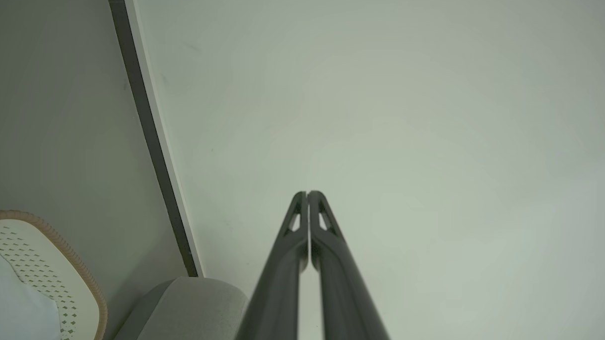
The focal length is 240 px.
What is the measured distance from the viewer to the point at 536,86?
63.3 cm

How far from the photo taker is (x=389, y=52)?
0.617 meters

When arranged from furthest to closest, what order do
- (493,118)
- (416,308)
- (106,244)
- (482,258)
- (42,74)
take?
(416,308) > (482,258) > (493,118) > (106,244) > (42,74)

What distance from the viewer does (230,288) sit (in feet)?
2.281

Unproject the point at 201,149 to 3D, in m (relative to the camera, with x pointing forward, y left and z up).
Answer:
(0.747, 0.310, 0.062)

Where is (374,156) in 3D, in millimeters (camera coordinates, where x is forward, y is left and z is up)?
(739, -221, 42)

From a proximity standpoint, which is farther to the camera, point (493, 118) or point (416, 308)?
point (416, 308)

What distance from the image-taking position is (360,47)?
0.614 meters

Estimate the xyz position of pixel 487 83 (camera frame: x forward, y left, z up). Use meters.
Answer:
(0.636, -0.490, 0.232)

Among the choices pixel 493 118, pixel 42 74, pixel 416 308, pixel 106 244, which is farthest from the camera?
pixel 416 308

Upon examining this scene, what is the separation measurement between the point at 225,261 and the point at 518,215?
1.080 metres

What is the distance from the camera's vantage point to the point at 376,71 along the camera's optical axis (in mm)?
637

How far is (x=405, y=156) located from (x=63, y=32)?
870 mm

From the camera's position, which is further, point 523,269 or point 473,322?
point 473,322

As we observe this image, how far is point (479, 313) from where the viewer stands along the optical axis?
1.029 metres

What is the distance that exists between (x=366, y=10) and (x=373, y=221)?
0.626 m

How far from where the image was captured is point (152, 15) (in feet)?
1.953

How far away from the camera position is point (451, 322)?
1067mm

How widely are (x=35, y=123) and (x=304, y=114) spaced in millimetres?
567

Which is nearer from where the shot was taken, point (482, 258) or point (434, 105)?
point (434, 105)

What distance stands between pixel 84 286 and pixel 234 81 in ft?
1.787

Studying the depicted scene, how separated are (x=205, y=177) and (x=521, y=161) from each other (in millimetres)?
992

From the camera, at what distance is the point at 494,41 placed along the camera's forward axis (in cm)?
59.3
